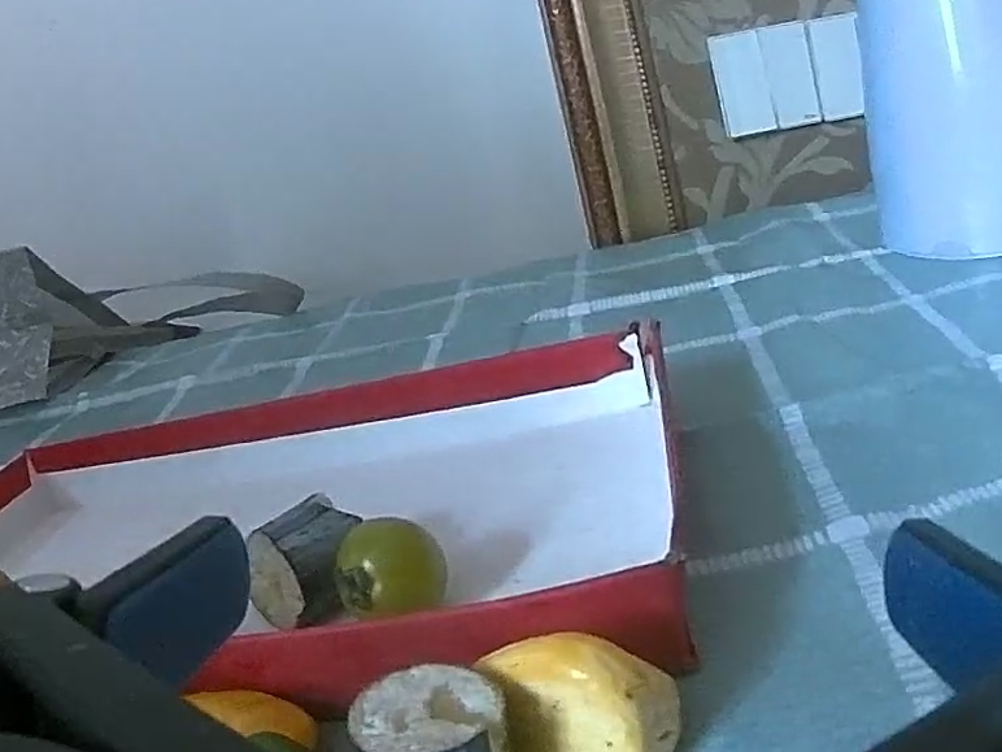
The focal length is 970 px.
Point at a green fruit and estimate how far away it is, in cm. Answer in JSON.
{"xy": [388, 559], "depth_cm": 27.0}
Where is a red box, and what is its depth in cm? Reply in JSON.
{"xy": [540, 465], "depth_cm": 37.2}
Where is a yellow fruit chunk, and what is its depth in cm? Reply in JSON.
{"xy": [591, 712], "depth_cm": 19.3}
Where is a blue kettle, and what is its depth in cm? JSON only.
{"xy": [994, 120], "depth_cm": 50.5}
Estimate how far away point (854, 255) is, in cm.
58.6
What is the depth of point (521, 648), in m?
0.207
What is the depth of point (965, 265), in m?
0.510
